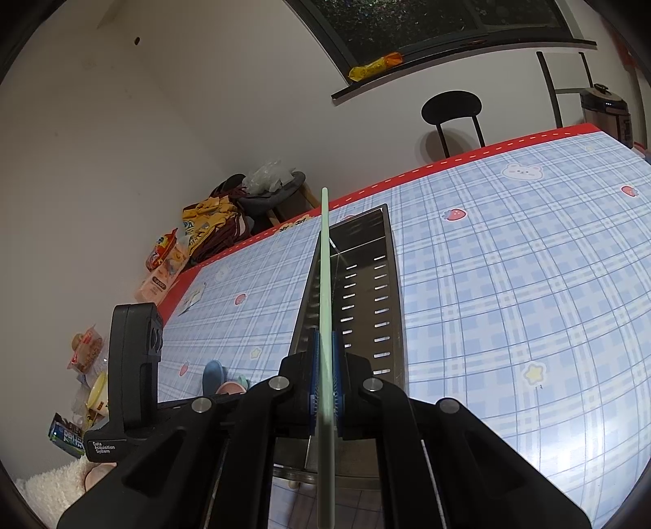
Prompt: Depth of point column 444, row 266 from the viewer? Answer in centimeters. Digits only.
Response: 22.9

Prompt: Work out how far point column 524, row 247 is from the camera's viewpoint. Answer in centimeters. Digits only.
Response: 18.2

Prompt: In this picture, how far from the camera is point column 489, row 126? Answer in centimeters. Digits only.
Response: 81.7

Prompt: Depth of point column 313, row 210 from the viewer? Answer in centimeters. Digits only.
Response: 51.9

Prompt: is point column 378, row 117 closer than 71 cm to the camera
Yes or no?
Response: no

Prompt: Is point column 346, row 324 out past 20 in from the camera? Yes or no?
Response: no

